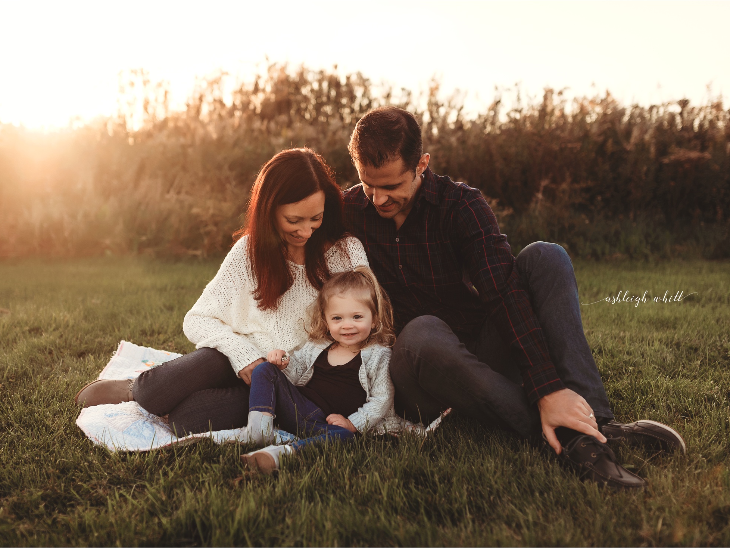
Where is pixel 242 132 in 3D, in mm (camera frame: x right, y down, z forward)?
(-1775, -2036, 7505)

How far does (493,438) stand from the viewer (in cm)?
219

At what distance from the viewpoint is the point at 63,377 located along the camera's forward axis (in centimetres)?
306

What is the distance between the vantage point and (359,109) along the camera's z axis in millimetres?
7929

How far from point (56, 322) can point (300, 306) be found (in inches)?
104

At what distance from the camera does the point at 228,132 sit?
7.45 metres

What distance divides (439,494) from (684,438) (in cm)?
115

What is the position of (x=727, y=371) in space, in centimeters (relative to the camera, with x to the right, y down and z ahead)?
(209, 56, 301)

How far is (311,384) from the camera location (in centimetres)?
256

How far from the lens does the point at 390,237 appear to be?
280 centimetres

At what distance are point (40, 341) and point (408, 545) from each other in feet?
10.6

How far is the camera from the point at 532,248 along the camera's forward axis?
8.03 ft

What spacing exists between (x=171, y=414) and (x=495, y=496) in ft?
4.99

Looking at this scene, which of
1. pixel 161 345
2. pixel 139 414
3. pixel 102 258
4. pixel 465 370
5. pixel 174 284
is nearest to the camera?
pixel 465 370

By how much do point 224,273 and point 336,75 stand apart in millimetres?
6260

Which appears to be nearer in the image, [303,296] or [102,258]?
[303,296]

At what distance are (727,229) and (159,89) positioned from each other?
845 centimetres

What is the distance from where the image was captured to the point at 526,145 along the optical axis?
22.4ft

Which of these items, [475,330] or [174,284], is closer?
[475,330]

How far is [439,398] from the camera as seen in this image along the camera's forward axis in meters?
2.26

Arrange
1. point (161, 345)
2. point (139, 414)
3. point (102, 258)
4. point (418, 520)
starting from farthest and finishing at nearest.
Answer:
point (102, 258), point (161, 345), point (139, 414), point (418, 520)

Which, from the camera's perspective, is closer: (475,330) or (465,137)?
(475,330)

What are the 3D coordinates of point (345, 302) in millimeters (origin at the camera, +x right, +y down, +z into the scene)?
(-97, 139, 2517)
